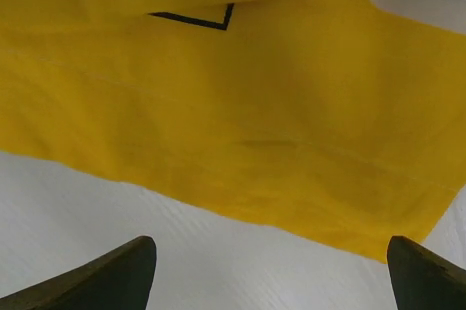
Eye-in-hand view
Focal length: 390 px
The gap between the jaw tips and the yellow cloth located at (261, 124) is about 4 centimeters.
